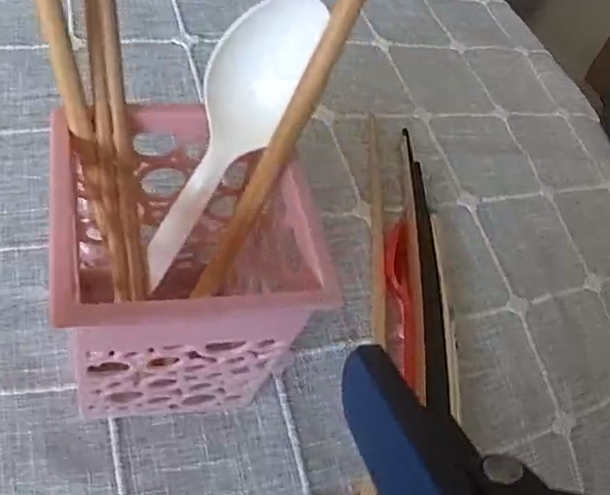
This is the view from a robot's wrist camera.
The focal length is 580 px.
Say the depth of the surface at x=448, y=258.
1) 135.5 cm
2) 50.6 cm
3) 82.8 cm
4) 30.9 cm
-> 4)
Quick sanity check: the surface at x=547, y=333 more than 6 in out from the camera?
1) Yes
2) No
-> 1)
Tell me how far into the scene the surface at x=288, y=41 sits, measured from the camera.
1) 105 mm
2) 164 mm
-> 2)
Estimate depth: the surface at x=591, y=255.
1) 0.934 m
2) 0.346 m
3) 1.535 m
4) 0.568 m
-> 2)
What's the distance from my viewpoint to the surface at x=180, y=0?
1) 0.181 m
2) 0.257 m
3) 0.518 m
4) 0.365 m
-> 4)
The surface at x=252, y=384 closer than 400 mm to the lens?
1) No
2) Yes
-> 2)
